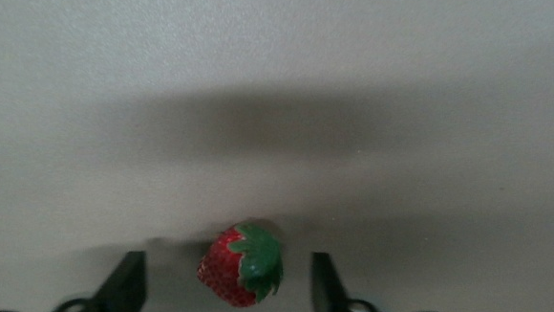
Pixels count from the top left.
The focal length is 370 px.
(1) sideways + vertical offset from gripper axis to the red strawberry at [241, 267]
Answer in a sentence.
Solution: Getting the TCP in line with the red strawberry at [241, 267] takes 0.006 m right and 0.008 m up.
